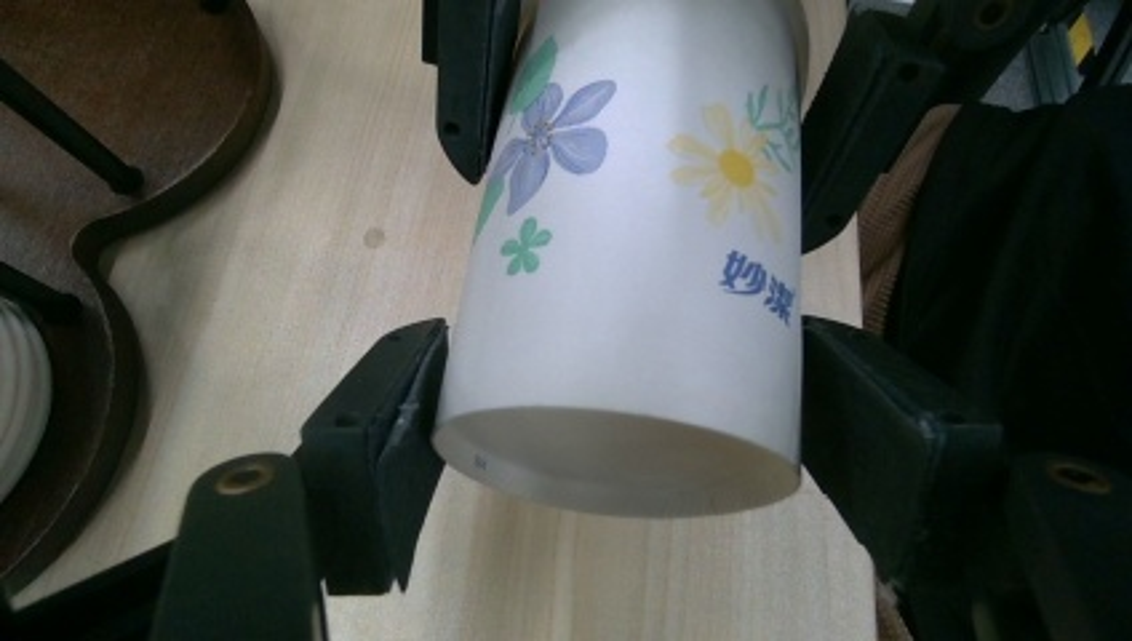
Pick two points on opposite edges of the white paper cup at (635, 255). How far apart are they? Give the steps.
Physical size ≈ 4.6 cm
Edges: (473, 254), (799, 258)
Apparent size = √((799 − 473)² + (258 − 254)²) = 326 px
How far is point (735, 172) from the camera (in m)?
0.073
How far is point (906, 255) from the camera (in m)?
0.255
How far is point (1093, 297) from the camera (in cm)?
21.7
